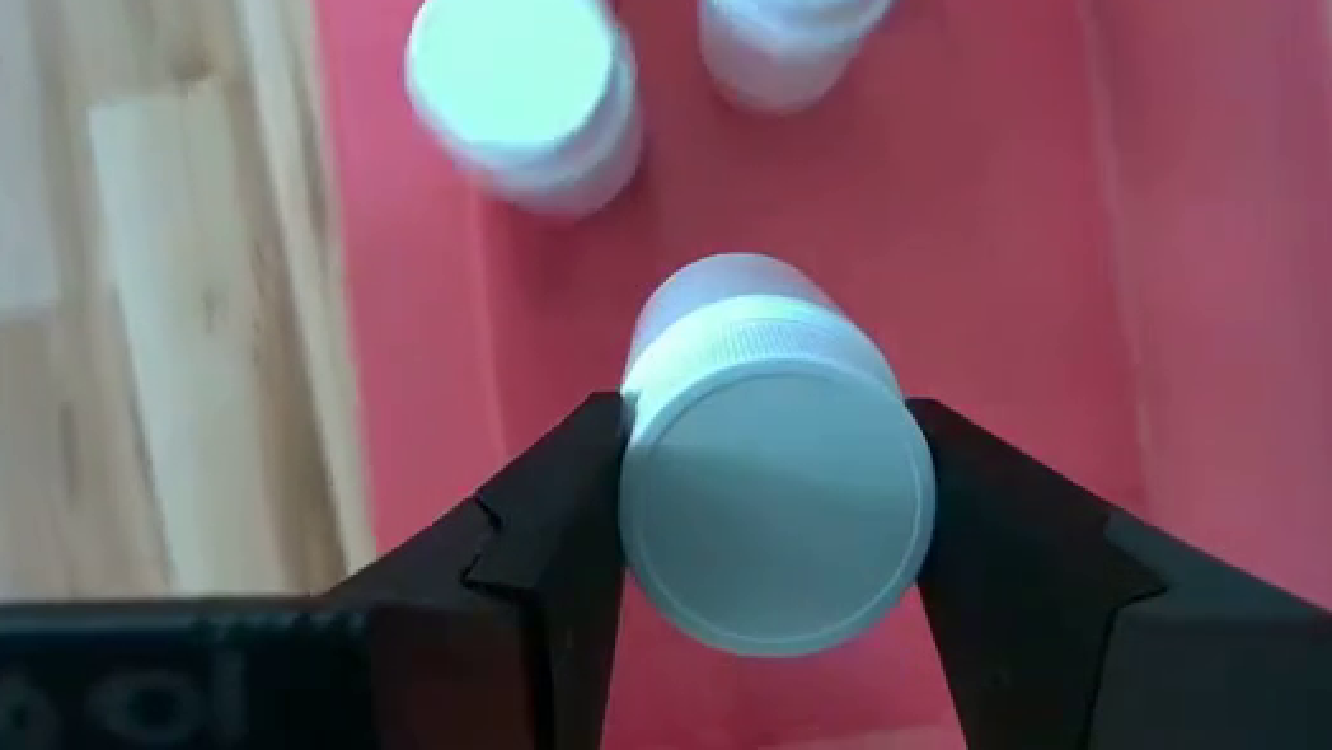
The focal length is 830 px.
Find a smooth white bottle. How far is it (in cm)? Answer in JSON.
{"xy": [771, 479], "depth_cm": 8.6}
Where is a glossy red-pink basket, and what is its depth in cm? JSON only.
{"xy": [1040, 217], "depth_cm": 21.8}
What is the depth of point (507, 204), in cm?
21.4
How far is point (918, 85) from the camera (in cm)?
21.8
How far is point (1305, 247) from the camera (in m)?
0.219
